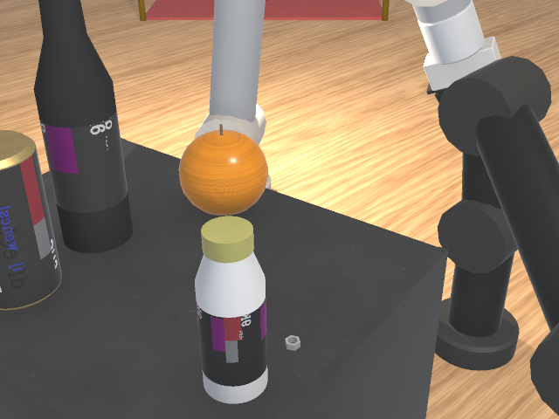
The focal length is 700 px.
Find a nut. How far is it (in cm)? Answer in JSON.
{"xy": [291, 340], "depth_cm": 49.2}
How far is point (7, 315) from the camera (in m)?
0.522
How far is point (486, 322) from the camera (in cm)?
79.8
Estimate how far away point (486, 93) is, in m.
0.661
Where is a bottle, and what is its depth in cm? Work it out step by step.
Position in the image: (231, 312)
Edges: (196, 311), (265, 308)
Size in pixels = √((265 - 196)² + (311 - 308)²) = 69 px
Actual size ≈ 4.1 cm
Depth = focal length × actual size / size in pixels = 700 × 4.1 / 69 = 41.6 cm
